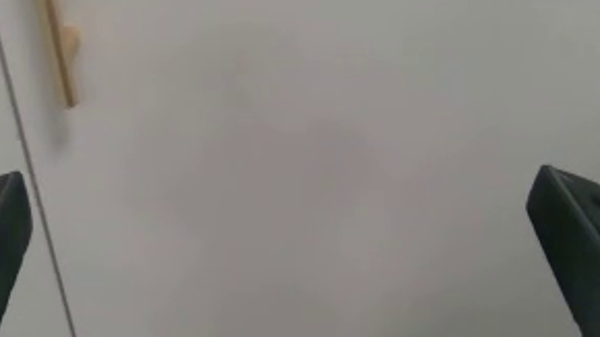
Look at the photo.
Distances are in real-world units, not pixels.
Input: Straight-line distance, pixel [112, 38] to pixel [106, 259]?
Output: 16 cm
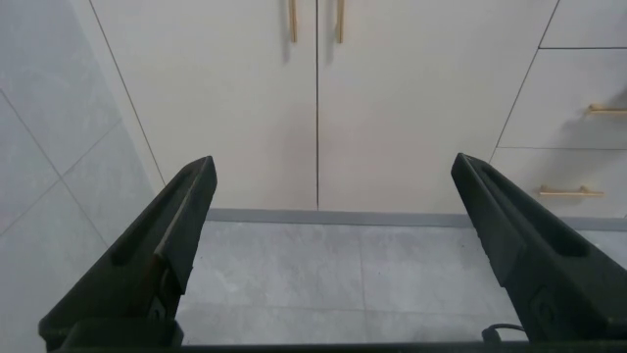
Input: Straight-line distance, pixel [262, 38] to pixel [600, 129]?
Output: 75 cm
